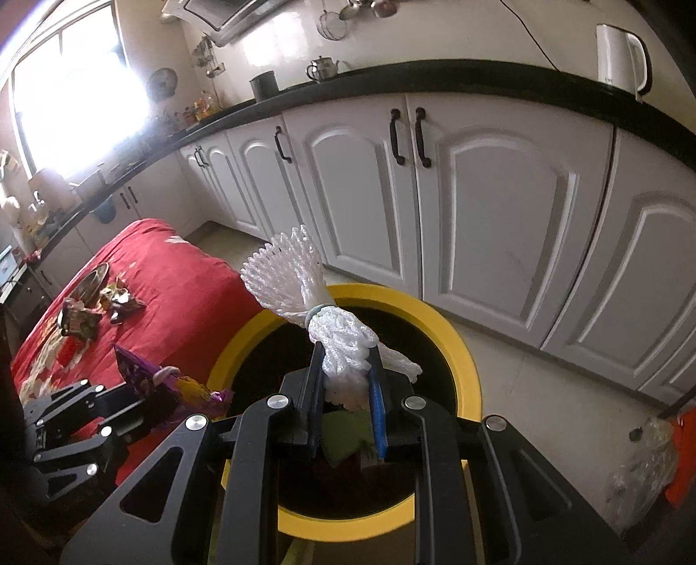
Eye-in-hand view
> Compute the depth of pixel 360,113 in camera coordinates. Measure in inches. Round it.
20 in
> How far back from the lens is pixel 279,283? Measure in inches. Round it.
7 in
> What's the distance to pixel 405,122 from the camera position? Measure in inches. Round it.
18 in
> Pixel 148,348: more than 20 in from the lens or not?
no
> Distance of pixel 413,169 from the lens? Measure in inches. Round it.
21 in
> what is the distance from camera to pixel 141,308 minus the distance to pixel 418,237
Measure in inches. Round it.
-14 in
